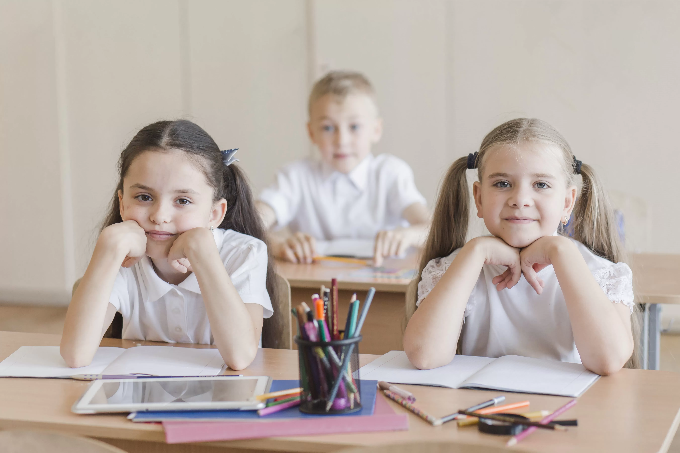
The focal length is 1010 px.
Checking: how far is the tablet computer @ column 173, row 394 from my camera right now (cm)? 122.4 cm
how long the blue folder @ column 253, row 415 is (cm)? 28.0 cm
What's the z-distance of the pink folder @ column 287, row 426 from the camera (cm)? 113.8 cm
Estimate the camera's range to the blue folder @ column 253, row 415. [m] 1.167 m
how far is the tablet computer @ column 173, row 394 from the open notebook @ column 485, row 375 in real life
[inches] 15.6 in
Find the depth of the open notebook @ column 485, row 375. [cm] 129.7 cm
